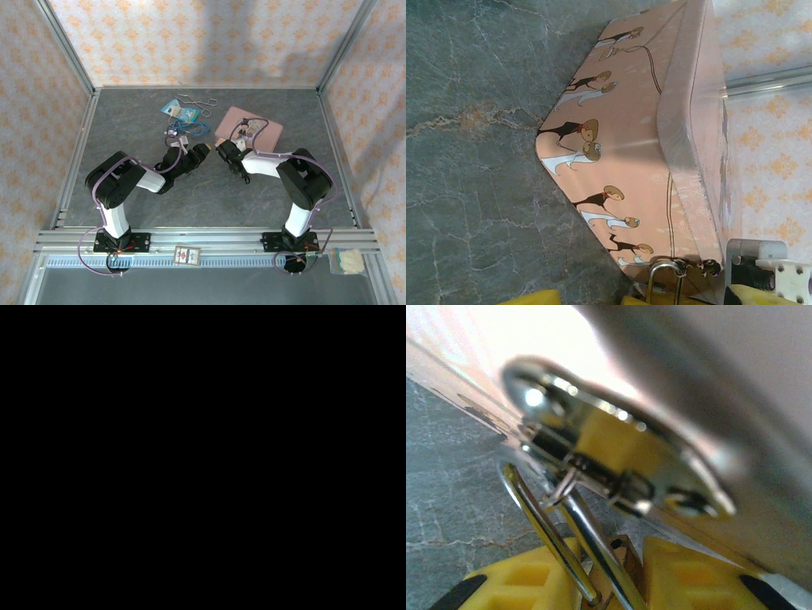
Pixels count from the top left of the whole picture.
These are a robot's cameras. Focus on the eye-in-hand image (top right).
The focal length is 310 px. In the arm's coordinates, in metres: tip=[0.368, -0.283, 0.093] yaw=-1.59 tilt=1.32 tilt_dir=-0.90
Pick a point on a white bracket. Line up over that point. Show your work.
White bracket: at (789, 275)
Spot straight below the gripper: (453, 293)
Error right in the picture: about 0.081 m
Error up in the picture: about 0.004 m
Picture right, in the arm's axes = (cos(yaw), sin(yaw)) = (cos(-1.59), sin(-1.59)) = (-0.019, -1.000)
Picture up, in the arm's axes = (-sin(yaw), cos(yaw)) = (1.000, -0.019)
Move = error right * picture right + error up * picture up = 0.081 * (-0.019, -1.000) + 0.004 * (1.000, -0.019) = (0.002, -0.081) m
New position = tip + move = (0.368, -0.283) + (0.002, -0.081) = (0.370, -0.364) m
Length of the move = sqrt(0.002^2 + (-0.081)^2) = 0.081 m
Lined up before moving (within 0.02 m)? 0.081 >= 0.02, so no
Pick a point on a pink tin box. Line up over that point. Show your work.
Pink tin box: at (630, 154)
Spot straight below the gripper: (453, 293)
Error right in the picture: about 0.037 m
Error up in the picture: about 0.061 m
Picture right, in the arm's axes = (cos(yaw), sin(yaw)) = (cos(-1.59), sin(-1.59)) = (-0.019, -1.000)
Picture up, in the arm's axes = (-sin(yaw), cos(yaw)) = (1.000, -0.019)
Move = error right * picture right + error up * picture up = 0.037 * (-0.019, -1.000) + 0.061 * (1.000, -0.019) = (0.060, -0.038) m
New position = tip + move = (0.368, -0.283) + (0.060, -0.038) = (0.428, -0.321) m
Length of the move = sqrt(0.060^2 + (-0.038)^2) = 0.071 m
Lined up before moving (within 0.02 m)? 0.071 >= 0.02, so no
